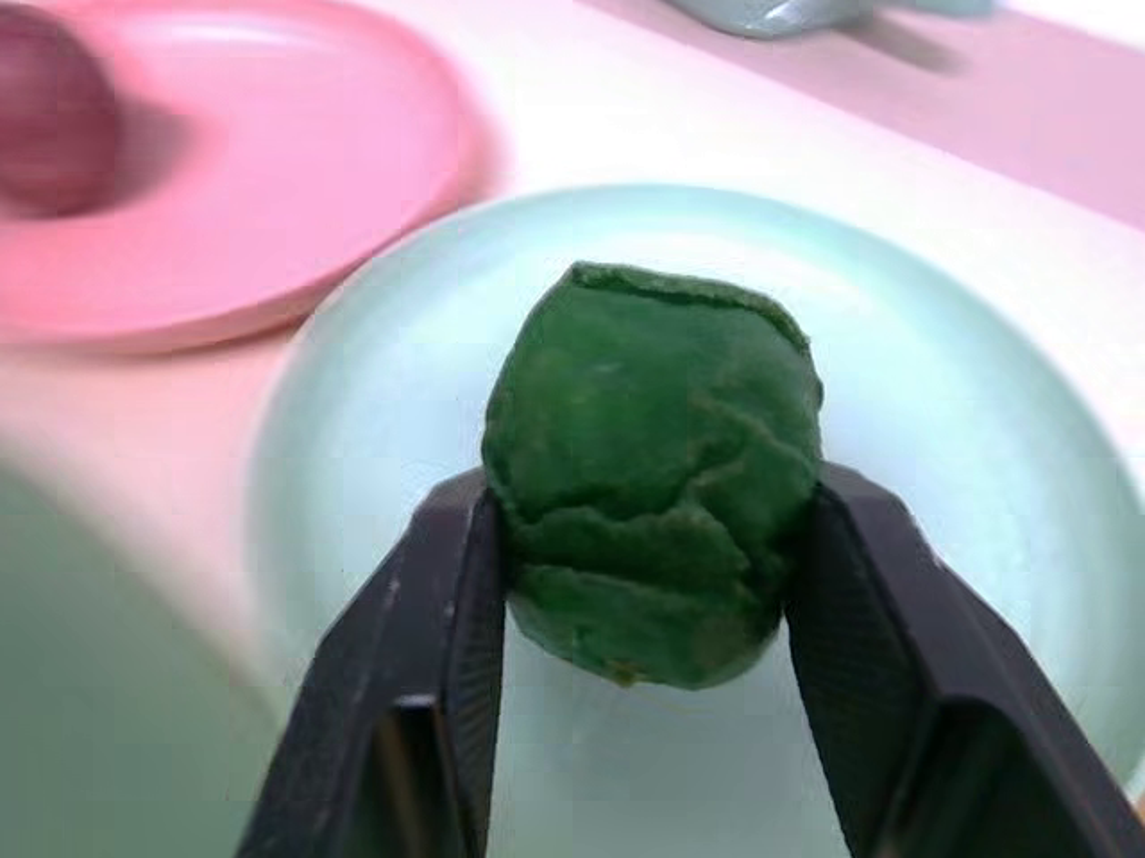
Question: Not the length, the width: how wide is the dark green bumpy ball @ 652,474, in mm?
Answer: Just about 37 millimeters.

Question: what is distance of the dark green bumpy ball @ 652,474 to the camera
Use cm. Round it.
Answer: Its depth is about 7 centimeters.

